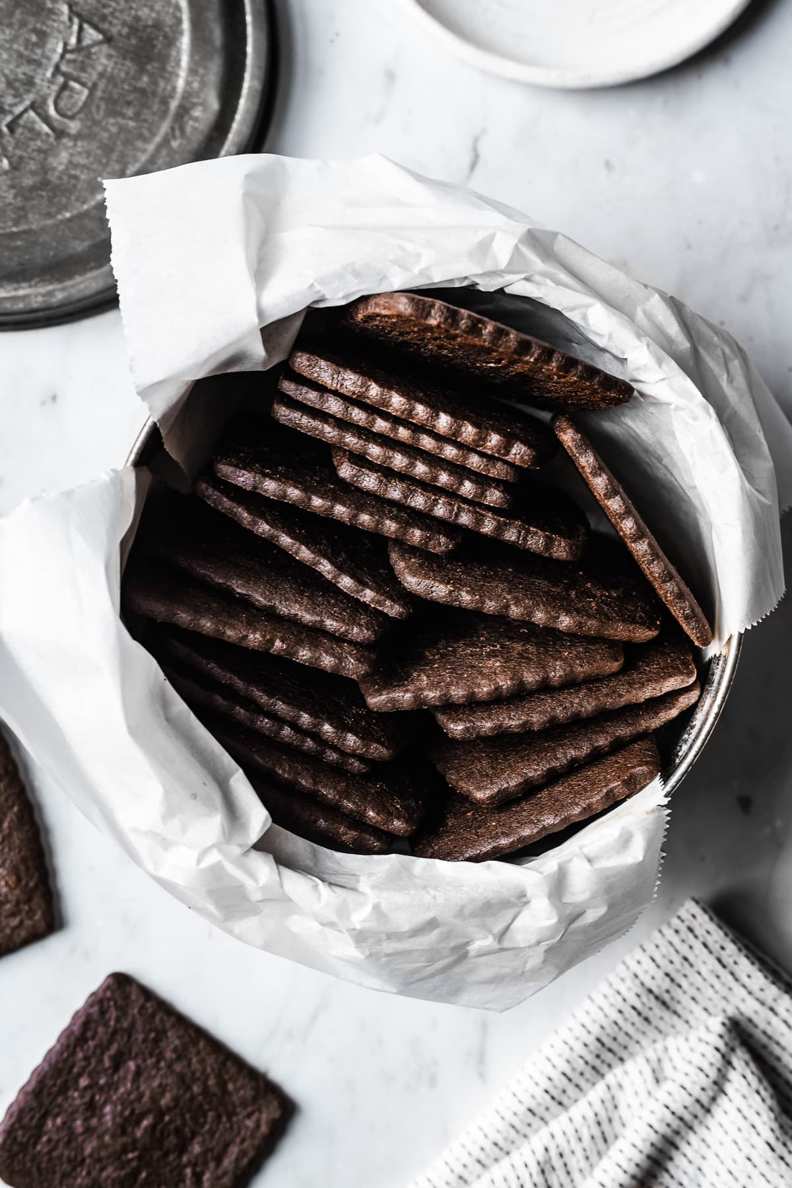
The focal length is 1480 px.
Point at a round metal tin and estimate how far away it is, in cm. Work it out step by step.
Pixel: (709, 669)
Edges: (134, 441), (719, 717)
Apparent size = sqrt((719 - 134)^2 + (717 - 441)^2) = 647 px
Physical size: about 16.3 cm
Distance from the camera = focal length * physical size / apparent size = 1480 * 16.3 / 647 = 37.3 cm
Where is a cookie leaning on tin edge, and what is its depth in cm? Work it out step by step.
Pixel: (482, 352)
Edges: (347, 307), (627, 399)
Apparent size = sqrt((627 - 347)^2 + (399 - 307)^2) = 295 px
Physical size: about 7.0 cm
Distance from the camera = focal length * physical size / apparent size = 1480 * 7.0 / 295 = 35.1 cm
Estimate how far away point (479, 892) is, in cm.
37.2
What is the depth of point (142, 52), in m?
0.45
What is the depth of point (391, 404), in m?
0.35
